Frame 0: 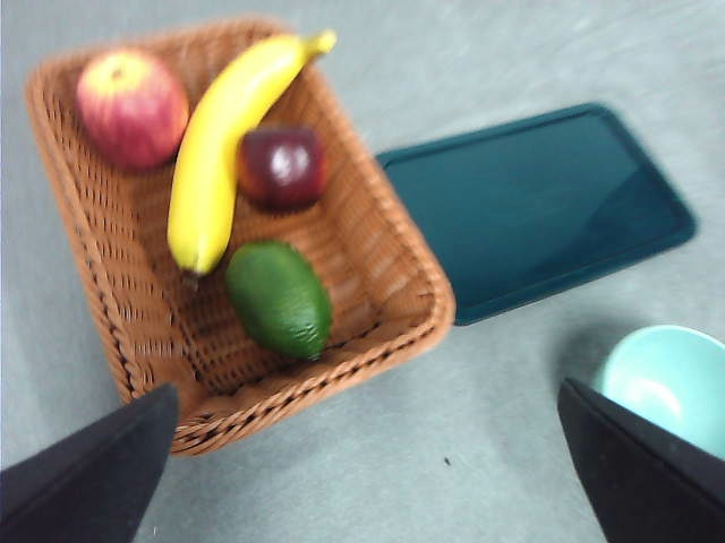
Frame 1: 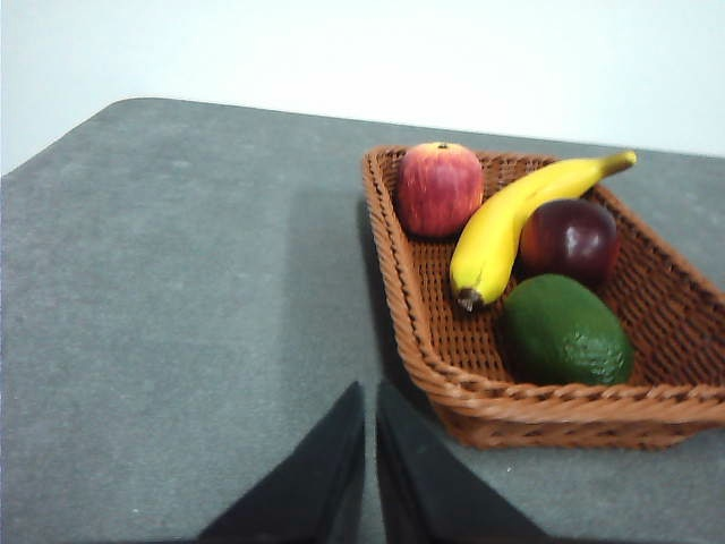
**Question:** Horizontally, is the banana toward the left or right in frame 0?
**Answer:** left

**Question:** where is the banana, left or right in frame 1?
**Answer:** right

